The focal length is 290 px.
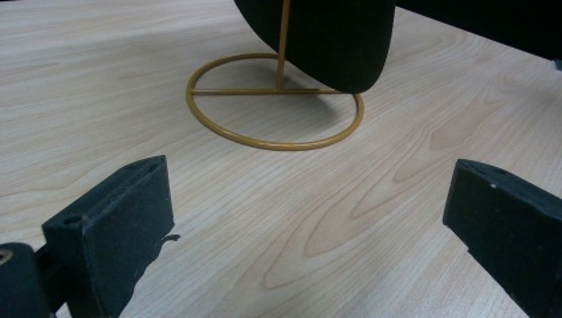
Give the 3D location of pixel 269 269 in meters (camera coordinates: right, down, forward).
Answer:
(-0.006, 0.055, 0.142)

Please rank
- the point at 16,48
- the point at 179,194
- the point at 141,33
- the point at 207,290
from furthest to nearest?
1. the point at 141,33
2. the point at 16,48
3. the point at 179,194
4. the point at 207,290

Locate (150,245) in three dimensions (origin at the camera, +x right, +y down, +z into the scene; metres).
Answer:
(-0.034, 0.023, 0.076)

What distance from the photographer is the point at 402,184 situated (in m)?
0.197

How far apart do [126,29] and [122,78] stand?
0.119m

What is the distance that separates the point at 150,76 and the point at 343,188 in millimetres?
202

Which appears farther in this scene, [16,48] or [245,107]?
[16,48]

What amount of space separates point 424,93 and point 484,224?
260 mm

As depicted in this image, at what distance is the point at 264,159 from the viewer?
0.200 metres

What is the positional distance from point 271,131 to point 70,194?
0.438ft

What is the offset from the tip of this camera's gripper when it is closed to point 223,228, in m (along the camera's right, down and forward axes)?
(-0.041, 0.030, 0.043)

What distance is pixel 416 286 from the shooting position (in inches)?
5.67

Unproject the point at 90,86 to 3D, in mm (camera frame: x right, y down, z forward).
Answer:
(-161, -61, 241)

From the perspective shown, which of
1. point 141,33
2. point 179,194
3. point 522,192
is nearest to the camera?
point 522,192

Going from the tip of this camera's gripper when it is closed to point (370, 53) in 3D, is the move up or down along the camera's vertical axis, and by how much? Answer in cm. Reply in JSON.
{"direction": "up", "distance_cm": 7.6}

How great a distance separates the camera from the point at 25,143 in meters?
0.185

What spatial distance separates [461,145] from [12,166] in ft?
1.054

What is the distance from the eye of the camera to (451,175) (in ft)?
0.688

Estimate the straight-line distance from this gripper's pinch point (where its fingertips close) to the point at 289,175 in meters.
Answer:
0.078

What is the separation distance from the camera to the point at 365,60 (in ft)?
0.630

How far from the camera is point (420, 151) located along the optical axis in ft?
0.745

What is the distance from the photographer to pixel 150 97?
239 millimetres

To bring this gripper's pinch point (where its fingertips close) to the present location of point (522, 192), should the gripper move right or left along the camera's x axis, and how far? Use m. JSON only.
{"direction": "right", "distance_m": 0.049}

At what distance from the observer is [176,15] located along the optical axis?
388 mm

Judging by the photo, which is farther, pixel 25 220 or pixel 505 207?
pixel 25 220

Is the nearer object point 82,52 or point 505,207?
point 505,207

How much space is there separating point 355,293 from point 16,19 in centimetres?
43.9
